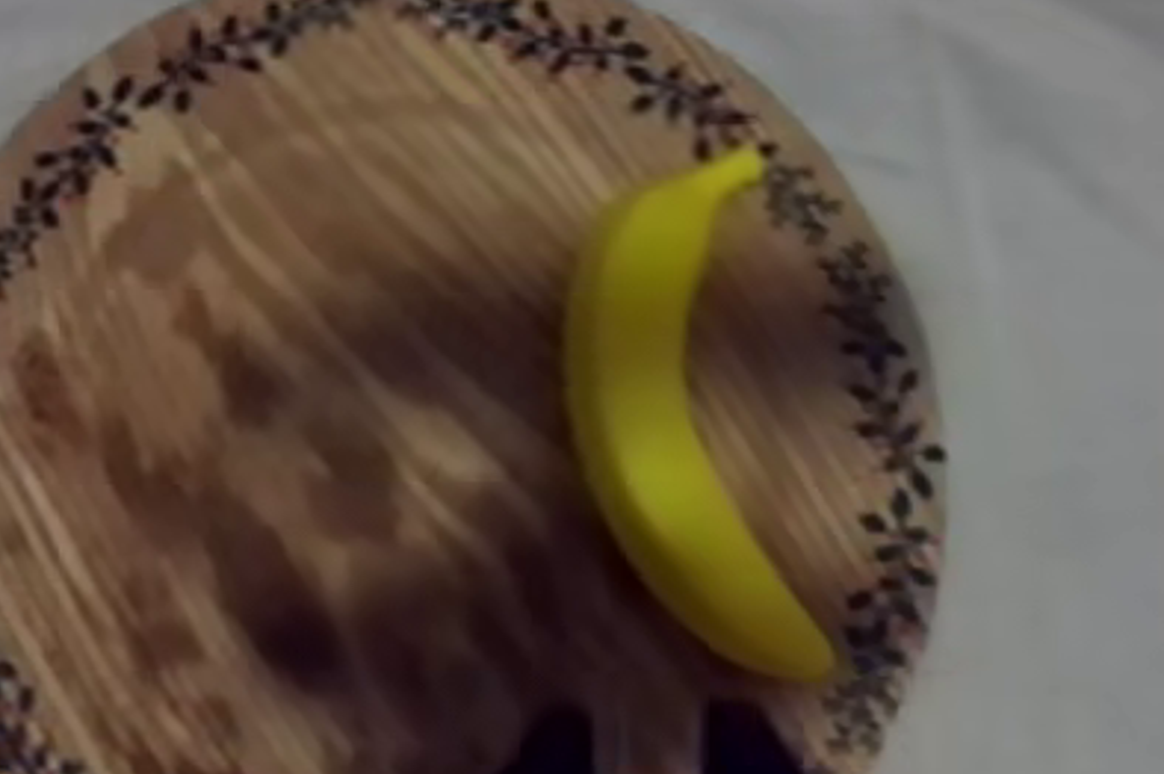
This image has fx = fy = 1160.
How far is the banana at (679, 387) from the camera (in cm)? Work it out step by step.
Actual size ≈ 12.5 cm
Edge pixels: (650, 183), (718, 651)
Size in pixels = √((718 − 650)² + (651 − 183)²) = 473 px
Depth = focal length × actual size / size in pixels = 1160 × 12.5 / 473 = 30.7 cm
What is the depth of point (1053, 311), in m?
0.347
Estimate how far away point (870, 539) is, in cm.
31.8
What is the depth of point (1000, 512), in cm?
33.7
